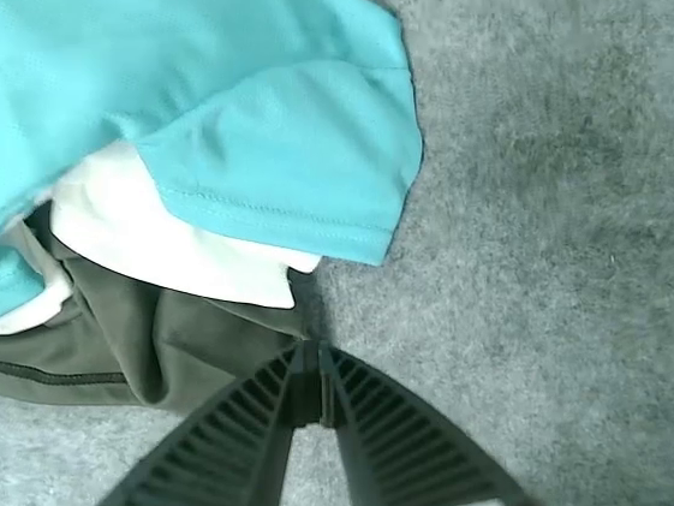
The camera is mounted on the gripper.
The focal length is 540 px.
(1) Range to the teal shirt at (x=208, y=119), in centimeters?
Solution: roughly 19.4 centimeters
(2) If I drew a straight line from the teal shirt at (x=208, y=119) to the spot at pixel (x=481, y=320), how long would it be, in centimeters?
Solution: roughly 15.1 centimeters
(3) What's the depth to the spot at pixel (x=252, y=33), in centimeters?
Solution: roughly 20.6 centimeters
